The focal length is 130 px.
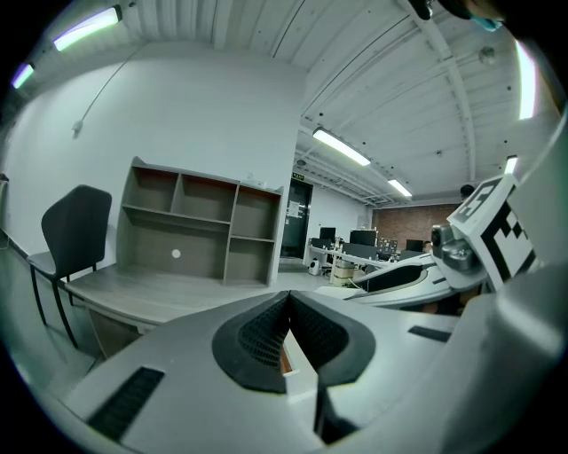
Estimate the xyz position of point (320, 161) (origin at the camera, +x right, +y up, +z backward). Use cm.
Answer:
(84.4, 142.5, -276.3)

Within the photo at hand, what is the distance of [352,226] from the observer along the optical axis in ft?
14.493

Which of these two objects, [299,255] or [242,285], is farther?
[299,255]

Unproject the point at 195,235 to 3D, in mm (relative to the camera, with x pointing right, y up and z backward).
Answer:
(-469, -55, -640)

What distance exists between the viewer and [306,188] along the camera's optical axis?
12.634 feet

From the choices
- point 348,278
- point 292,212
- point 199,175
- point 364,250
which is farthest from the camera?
point 292,212

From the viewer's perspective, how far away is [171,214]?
1.751 ft

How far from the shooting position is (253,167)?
786 millimetres

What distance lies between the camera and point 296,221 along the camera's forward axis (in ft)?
12.291

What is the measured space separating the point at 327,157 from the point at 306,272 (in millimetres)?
2899

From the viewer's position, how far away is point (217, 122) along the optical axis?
68.5 centimetres

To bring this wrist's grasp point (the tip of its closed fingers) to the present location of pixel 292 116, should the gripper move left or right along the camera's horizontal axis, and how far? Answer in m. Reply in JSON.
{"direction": "right", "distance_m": 0.067}

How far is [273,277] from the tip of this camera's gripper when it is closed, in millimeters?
815

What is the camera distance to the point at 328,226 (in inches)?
159.60

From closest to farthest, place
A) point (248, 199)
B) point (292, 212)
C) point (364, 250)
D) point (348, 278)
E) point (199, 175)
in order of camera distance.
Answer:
point (199, 175) → point (248, 199) → point (364, 250) → point (348, 278) → point (292, 212)

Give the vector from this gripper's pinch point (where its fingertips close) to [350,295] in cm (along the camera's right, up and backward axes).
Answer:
(6.5, -2.4, -1.7)

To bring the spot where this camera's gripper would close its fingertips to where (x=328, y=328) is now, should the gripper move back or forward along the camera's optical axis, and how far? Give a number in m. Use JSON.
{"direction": "back", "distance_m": 0.051}

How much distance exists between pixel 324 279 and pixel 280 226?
267.2cm

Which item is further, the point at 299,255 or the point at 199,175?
the point at 299,255

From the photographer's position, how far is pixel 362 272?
2755 mm

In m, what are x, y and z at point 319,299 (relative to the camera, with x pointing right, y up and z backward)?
(0.025, -0.052, -0.084)

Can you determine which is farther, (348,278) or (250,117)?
(348,278)

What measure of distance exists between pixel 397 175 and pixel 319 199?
7.508 ft

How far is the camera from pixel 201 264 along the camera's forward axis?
0.650m

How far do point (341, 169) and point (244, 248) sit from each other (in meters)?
3.154

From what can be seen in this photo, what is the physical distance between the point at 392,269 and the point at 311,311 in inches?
5.37

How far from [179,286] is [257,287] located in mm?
398
